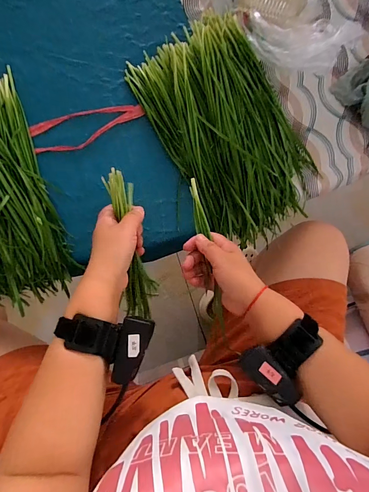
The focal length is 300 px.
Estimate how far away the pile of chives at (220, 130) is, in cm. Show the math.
Edges: (172, 35), (278, 222)
Real size ≈ 33.8 cm
Size in the image = sqrt((278 - 172)^2 + (222 - 35)^2) = 215 px
Distance from the camera = focal length * real size / size in the image = 300 * 33.8 / 215 = 47.2 cm
